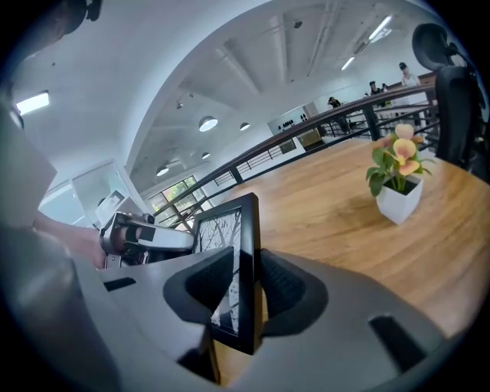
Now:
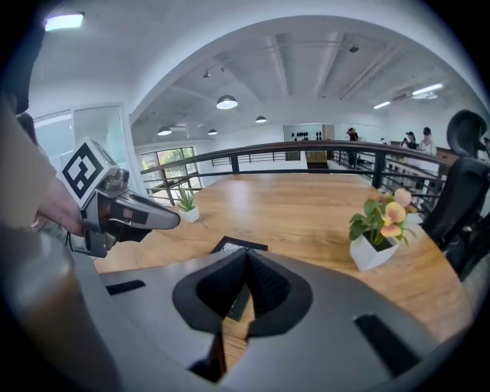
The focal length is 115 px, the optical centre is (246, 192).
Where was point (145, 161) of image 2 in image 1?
[155, 204]
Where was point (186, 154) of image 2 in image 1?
[189, 184]
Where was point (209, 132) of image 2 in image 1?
[203, 156]
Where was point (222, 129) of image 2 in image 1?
[213, 149]
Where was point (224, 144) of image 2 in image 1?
[220, 161]
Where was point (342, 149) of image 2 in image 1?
[331, 120]
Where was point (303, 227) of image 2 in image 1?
[324, 206]
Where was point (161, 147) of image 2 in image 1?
[164, 186]
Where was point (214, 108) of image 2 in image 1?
[198, 132]
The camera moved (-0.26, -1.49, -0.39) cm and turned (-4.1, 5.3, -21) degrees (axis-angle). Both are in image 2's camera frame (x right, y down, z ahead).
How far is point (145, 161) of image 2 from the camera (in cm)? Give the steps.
Match in image 1: (155, 204)
Lens distortion: too large to triangulate
Depth ≈ 410.4 cm
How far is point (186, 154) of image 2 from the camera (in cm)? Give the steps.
Match in image 1: (189, 184)
Lens distortion: too large to triangulate
Depth ≈ 580.3 cm
